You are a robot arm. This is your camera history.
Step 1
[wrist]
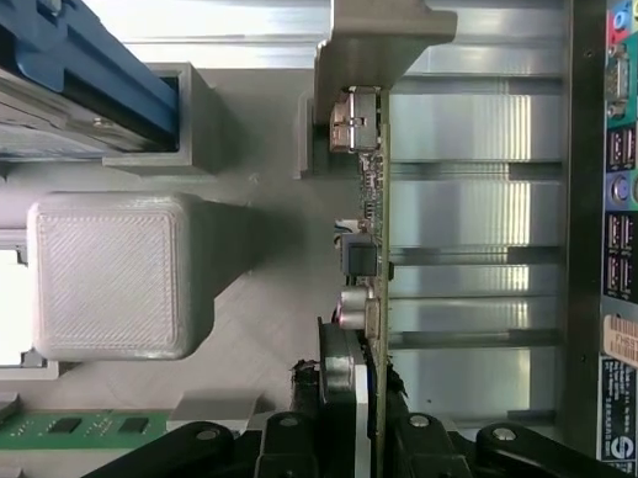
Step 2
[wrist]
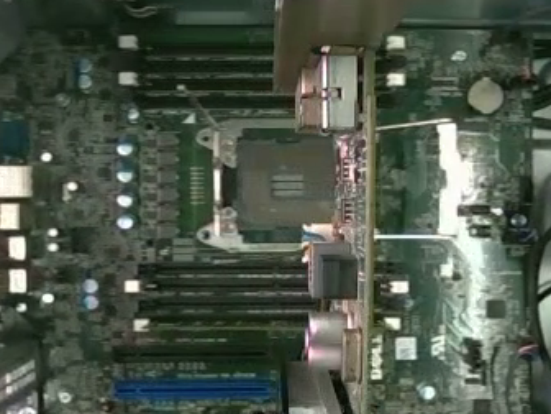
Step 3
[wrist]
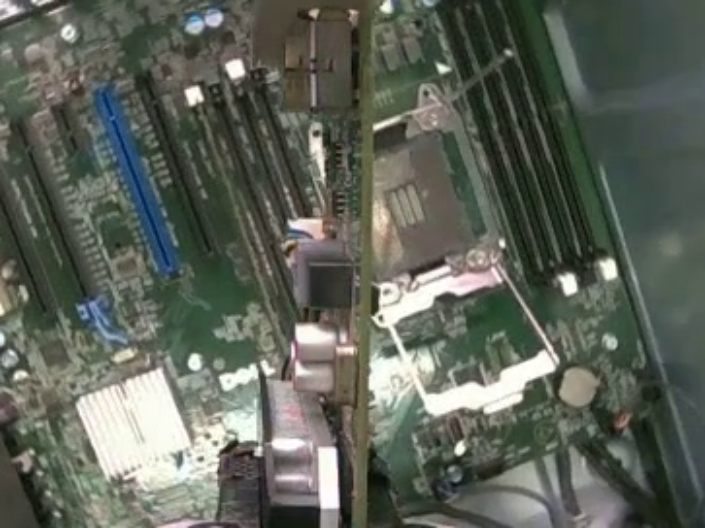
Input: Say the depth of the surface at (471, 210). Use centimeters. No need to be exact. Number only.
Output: 37
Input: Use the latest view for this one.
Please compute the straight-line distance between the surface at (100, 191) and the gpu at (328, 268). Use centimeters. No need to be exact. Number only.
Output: 24
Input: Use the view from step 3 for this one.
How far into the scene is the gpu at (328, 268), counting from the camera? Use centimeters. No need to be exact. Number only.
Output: 14
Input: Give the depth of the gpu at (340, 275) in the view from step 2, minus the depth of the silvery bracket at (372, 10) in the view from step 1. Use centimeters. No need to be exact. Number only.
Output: 5
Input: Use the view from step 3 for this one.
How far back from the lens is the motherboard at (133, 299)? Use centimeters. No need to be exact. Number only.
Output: 35
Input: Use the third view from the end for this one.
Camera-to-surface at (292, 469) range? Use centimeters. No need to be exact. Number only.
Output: 9
